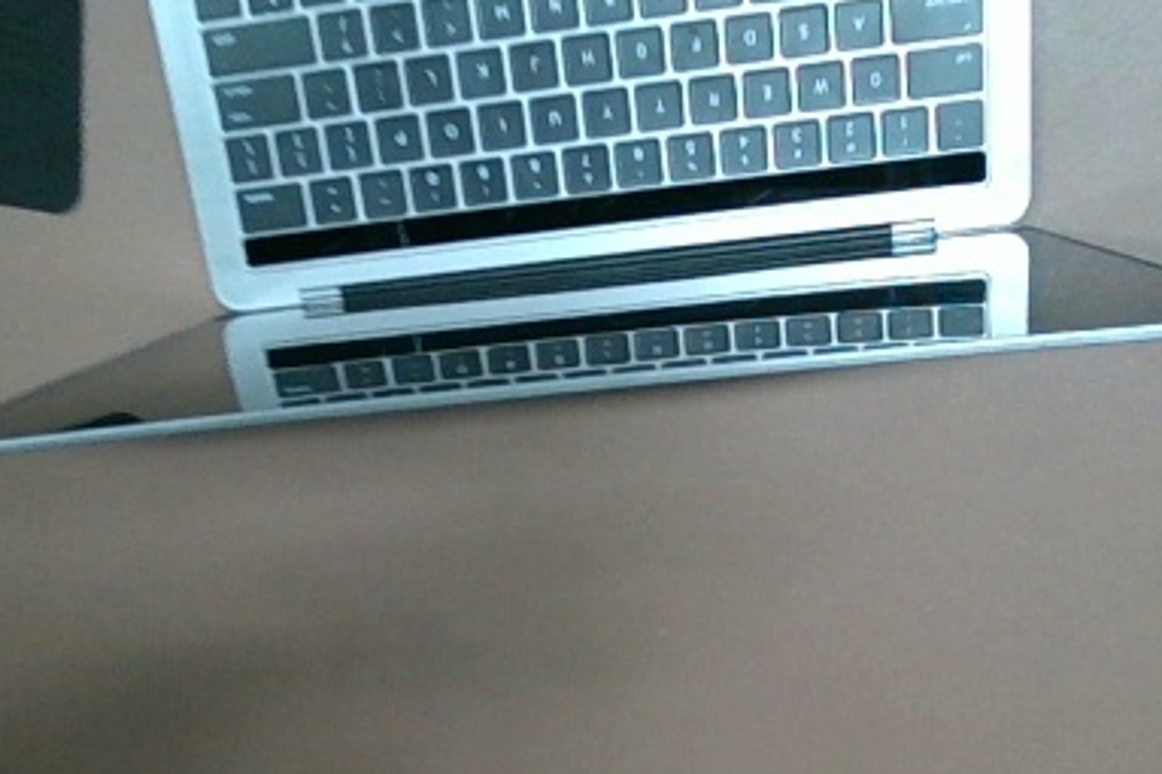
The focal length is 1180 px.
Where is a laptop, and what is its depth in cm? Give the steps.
Position in the image: (596, 92)
Edge pixels: (175, 112), (1031, 49)
Span in the image = sqrt((1031 - 175)^2 + (112 - 49)^2) = 858 px
Physical span ≈ 30.4 cm
Depth = focal length * physical span / span in the image = 1180 * 30.4 / 858 = 41.8 cm
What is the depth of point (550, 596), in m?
0.487
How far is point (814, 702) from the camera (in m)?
0.495
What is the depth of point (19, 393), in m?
0.471
